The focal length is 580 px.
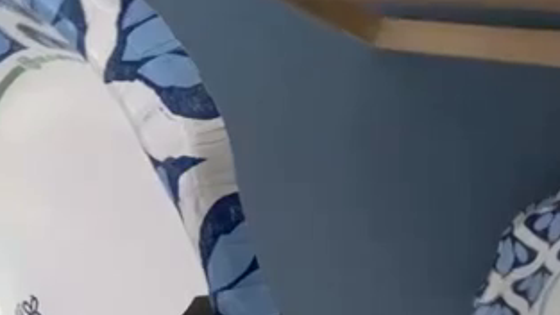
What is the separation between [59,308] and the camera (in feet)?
0.54

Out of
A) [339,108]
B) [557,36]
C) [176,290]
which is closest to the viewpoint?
[176,290]

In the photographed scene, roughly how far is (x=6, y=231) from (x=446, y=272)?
1.044 ft

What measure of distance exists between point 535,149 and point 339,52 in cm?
15.7

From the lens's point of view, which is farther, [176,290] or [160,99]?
[176,290]

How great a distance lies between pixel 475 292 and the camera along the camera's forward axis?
40.6 centimetres

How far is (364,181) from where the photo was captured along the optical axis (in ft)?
1.49

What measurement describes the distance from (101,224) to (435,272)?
0.32 m

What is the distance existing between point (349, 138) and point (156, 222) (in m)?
0.33

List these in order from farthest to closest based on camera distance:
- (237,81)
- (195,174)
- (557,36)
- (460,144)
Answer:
(237,81) → (460,144) → (557,36) → (195,174)

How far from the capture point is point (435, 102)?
16.96 inches

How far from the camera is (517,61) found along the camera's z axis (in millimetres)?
399

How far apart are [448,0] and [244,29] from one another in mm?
277

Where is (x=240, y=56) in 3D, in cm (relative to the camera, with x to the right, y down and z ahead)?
(-3.7, -8.7, 52.3)

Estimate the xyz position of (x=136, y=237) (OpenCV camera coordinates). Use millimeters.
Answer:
(-37, 20, 144)

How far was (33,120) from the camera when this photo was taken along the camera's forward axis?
164 mm

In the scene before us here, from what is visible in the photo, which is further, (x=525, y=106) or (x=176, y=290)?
(x=525, y=106)

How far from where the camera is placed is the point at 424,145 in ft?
1.42

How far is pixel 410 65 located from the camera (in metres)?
0.44

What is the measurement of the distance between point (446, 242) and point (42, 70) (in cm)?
32.7

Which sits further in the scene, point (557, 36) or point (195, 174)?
point (557, 36)

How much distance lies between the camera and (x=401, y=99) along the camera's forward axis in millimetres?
443

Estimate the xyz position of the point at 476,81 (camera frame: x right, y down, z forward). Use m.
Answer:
(0.126, -0.048, 0.418)
